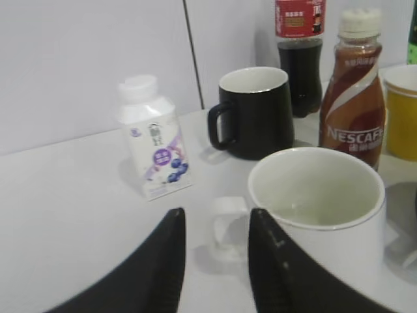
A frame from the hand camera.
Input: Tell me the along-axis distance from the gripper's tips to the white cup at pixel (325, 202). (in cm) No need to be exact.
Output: 11 centimetres
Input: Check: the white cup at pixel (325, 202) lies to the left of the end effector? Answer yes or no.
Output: no
